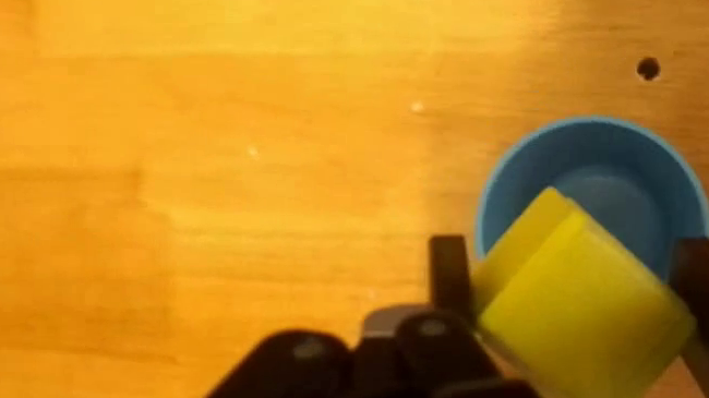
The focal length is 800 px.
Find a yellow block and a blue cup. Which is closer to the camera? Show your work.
Yellow block: pixel (587, 320), depth: about 14.7 cm
Blue cup: pixel (596, 156), depth: about 30.8 cm
Depths: 14.7 < 30.8
Answer: yellow block
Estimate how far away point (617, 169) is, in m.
0.32
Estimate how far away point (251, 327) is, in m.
0.38
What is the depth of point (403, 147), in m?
0.36
